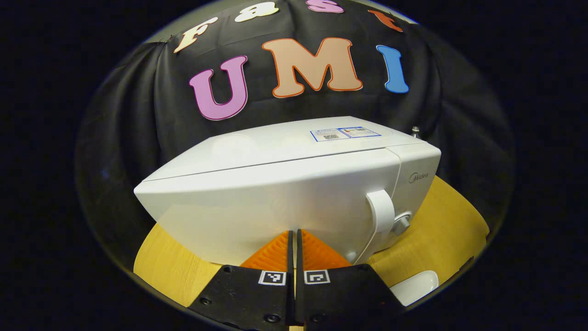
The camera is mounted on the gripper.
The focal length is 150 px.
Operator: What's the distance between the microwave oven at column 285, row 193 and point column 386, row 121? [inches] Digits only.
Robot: 23.6
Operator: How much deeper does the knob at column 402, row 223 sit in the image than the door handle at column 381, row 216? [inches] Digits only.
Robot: 1.3
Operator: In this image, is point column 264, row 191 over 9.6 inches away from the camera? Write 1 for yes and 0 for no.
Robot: 0
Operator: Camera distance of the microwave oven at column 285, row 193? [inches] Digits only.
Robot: 4.3
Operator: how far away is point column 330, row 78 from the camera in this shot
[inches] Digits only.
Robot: 17.4
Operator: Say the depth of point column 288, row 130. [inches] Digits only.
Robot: 9.4
